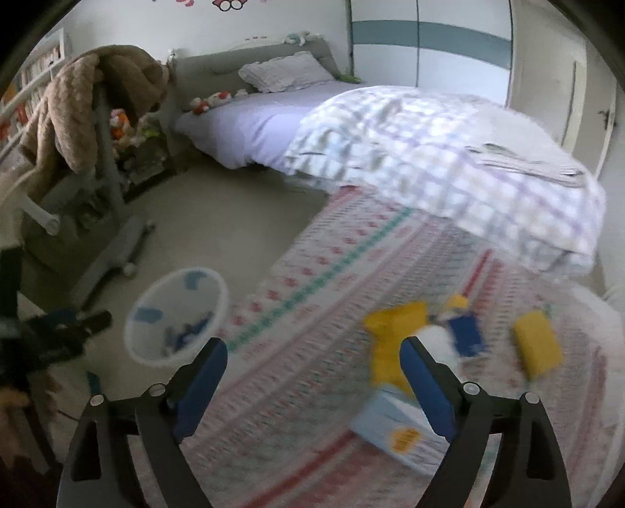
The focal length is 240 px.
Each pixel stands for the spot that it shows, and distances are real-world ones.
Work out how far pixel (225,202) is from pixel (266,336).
I get 36.9 inches.

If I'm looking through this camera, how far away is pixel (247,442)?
It's roughly 7.4 inches from the lens.

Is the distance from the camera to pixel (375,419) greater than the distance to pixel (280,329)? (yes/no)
no

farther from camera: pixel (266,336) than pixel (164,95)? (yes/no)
no

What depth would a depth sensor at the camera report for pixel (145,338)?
12.4 inches, roughly.

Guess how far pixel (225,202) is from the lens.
Roughly 40.6 inches from the viewpoint.

